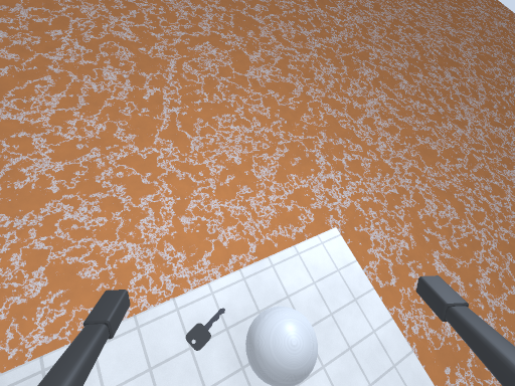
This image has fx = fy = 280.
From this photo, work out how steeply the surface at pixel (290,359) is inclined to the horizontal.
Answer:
approximately 22°
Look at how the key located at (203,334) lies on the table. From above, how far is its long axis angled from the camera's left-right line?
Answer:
approximately 48°
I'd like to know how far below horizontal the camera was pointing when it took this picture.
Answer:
approximately 56°
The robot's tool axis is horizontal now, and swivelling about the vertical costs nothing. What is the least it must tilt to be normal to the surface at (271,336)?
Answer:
approximately 55°
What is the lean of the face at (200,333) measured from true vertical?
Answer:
approximately 90°
